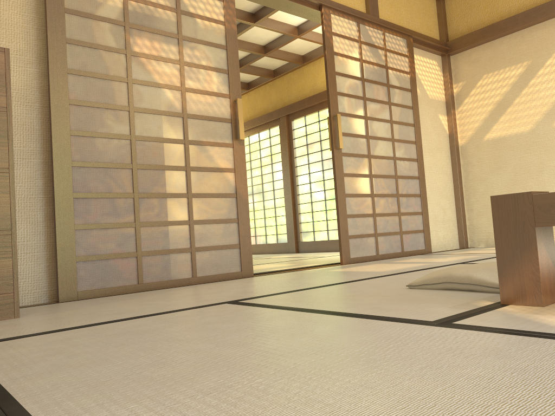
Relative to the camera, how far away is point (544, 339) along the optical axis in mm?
1050

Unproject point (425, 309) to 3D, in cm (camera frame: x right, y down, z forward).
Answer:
(48, 33, 156)

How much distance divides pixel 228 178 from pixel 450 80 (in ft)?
11.0

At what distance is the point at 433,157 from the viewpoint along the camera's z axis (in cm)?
526

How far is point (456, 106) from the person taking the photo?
5.53 m

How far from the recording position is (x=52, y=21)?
2.73 meters

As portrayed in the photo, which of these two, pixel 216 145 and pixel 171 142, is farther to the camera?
pixel 216 145

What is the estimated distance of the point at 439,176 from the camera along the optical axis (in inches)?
209

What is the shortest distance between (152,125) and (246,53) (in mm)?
4474

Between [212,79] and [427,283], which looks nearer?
[427,283]

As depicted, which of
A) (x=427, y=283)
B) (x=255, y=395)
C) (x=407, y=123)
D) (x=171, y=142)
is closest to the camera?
(x=255, y=395)

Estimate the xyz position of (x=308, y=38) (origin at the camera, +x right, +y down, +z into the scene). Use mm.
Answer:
(412, -2287, 6470)

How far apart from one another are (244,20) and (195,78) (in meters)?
2.85

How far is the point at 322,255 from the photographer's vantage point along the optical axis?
5960 millimetres

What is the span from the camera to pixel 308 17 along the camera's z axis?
432cm

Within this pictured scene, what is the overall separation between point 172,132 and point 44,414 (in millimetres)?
2526

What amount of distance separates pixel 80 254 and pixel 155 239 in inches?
18.1

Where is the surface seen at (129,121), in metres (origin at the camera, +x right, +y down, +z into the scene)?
(-0.91, -0.54, 2.98)

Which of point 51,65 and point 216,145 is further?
point 216,145

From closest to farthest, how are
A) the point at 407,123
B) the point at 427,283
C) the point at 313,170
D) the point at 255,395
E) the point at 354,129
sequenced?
1. the point at 255,395
2. the point at 427,283
3. the point at 354,129
4. the point at 407,123
5. the point at 313,170

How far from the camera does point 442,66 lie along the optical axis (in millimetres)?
5550

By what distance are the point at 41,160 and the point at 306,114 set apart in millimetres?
5162

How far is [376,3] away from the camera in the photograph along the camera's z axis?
479cm
